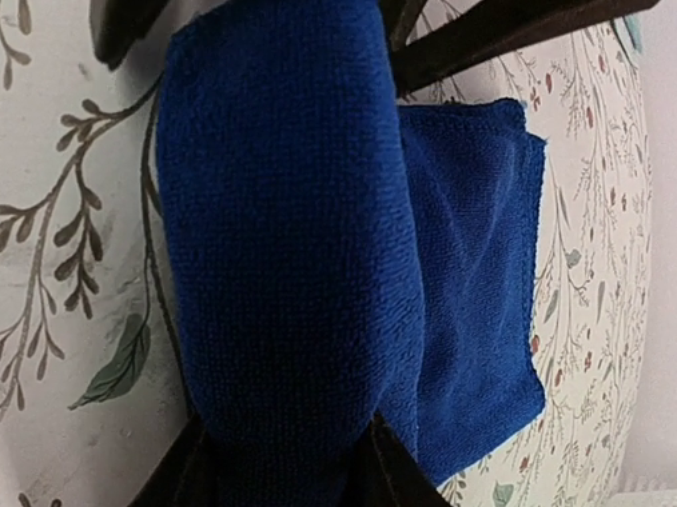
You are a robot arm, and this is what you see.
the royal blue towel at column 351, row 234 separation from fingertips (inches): 2.1
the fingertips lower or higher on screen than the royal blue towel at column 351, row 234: lower
